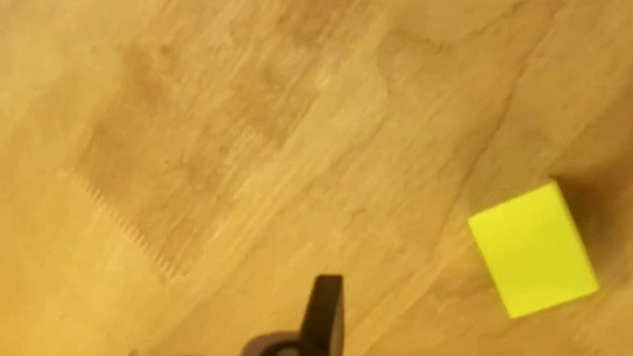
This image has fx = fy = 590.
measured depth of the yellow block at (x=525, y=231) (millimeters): 174
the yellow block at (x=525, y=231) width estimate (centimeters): 2.8
